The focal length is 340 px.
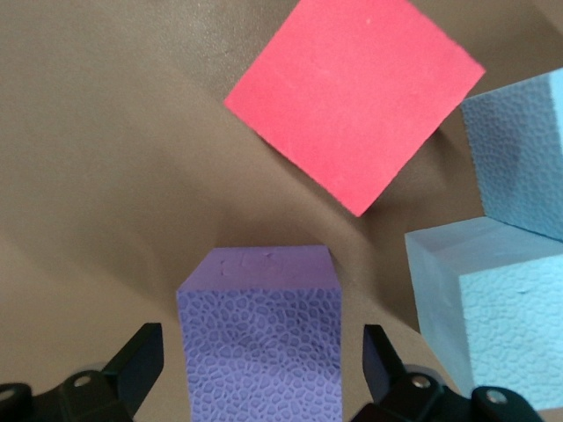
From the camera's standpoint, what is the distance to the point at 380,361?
4.84 inches

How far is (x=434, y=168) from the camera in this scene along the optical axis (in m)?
0.171

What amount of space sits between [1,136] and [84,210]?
0.056m

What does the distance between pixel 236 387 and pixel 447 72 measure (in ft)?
0.437

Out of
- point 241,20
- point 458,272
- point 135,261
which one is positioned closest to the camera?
point 458,272

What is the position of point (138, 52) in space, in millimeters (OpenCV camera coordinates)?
(-72, -80, 167)

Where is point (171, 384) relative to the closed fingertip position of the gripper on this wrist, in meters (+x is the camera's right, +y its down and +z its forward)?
(-0.056, 0.037, 0.033)

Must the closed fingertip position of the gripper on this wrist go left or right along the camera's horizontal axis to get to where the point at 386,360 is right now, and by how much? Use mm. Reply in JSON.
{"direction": "right", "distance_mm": 46}

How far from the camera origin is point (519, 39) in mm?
159

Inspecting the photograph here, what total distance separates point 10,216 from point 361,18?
0.654ft

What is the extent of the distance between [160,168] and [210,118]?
0.121 feet

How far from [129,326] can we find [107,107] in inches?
4.71

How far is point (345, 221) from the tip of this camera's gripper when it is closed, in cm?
7.4

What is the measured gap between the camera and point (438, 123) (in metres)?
0.111

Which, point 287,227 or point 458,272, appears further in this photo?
point 287,227

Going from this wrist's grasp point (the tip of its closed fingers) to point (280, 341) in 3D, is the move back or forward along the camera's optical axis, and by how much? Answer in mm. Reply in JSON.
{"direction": "back", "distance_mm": 39}

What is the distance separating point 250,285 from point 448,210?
0.111 m

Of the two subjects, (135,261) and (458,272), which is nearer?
(458,272)

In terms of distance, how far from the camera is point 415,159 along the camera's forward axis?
0.171m

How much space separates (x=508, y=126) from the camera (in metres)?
0.134

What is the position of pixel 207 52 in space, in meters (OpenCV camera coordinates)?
(-0.038, -0.080, 0.166)

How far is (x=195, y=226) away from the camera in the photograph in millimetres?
181

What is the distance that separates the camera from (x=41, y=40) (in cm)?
16.8

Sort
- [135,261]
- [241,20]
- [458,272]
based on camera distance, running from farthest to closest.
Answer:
[135,261] → [241,20] → [458,272]

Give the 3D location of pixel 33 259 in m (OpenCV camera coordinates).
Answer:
(-0.139, 0.025, 0.187)

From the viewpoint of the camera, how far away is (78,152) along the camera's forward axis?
176 millimetres

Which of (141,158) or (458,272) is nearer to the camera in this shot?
(458,272)
